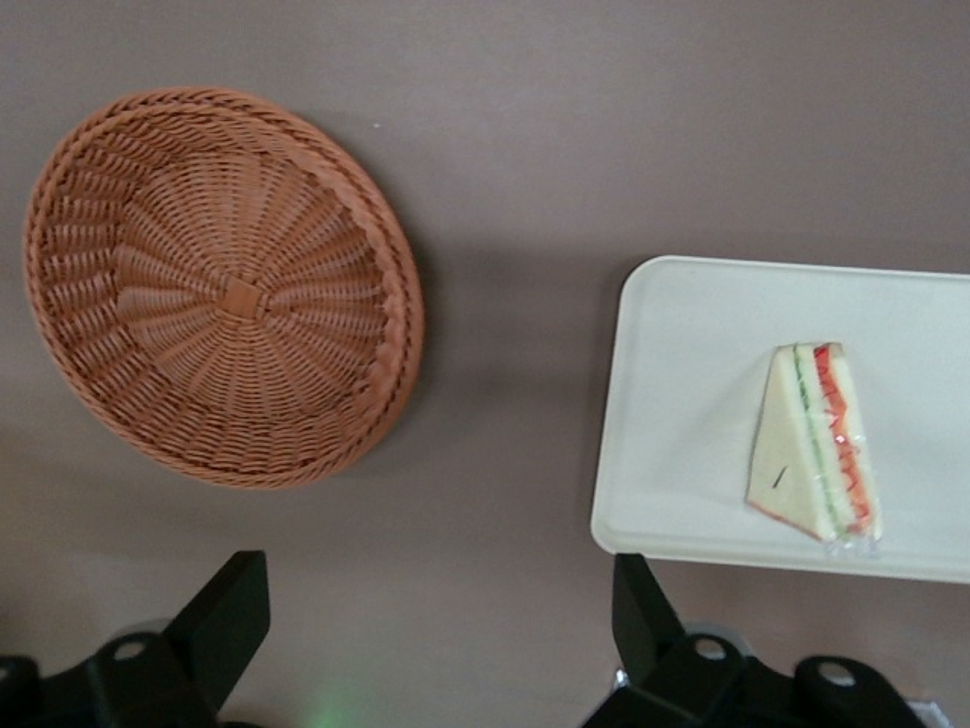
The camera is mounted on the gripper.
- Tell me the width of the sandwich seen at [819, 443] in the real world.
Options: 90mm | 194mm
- 90mm
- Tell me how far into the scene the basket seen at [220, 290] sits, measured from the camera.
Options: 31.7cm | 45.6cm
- 45.6cm
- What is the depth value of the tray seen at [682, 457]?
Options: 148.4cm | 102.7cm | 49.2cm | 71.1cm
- 49.2cm
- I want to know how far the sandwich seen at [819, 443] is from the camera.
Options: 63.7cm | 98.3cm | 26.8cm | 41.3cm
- 41.3cm
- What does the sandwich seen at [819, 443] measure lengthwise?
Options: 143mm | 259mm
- 143mm
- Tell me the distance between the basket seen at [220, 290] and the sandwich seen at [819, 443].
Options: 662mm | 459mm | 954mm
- 459mm
